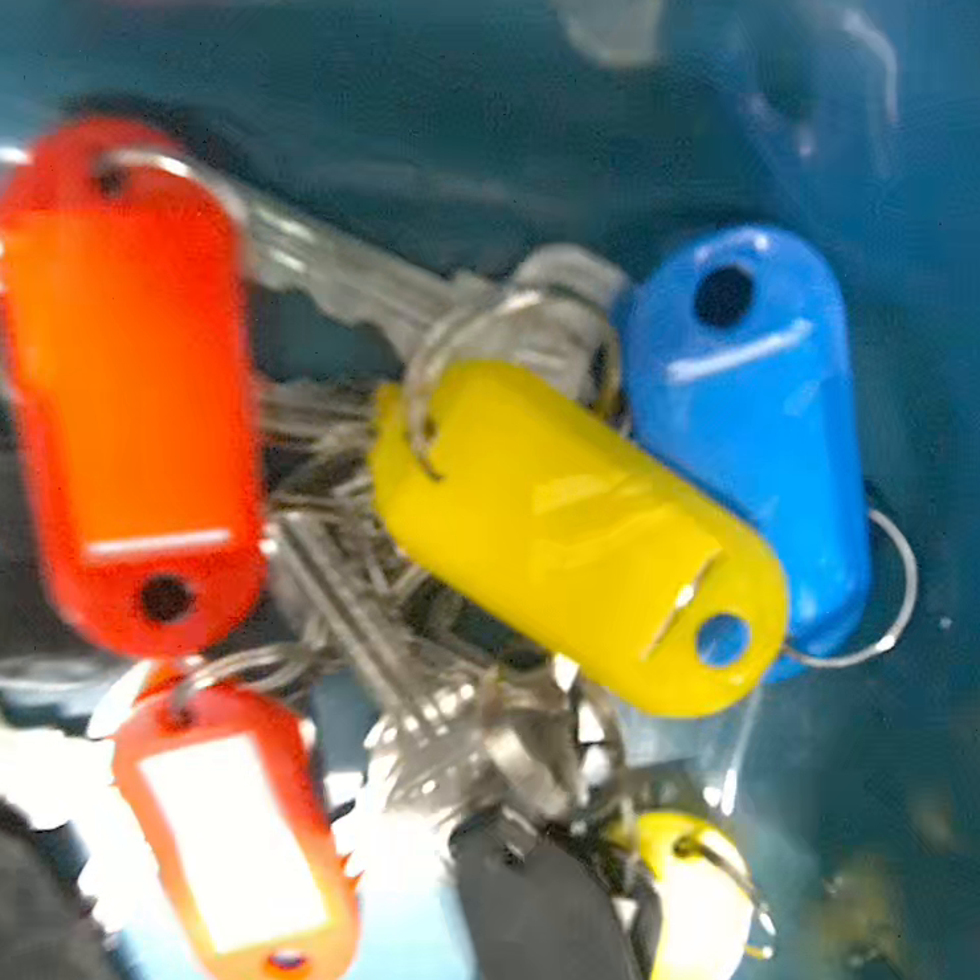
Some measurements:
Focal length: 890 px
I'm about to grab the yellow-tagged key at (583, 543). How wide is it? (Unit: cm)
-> 2.2cm
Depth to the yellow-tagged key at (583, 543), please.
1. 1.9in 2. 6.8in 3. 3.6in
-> 3
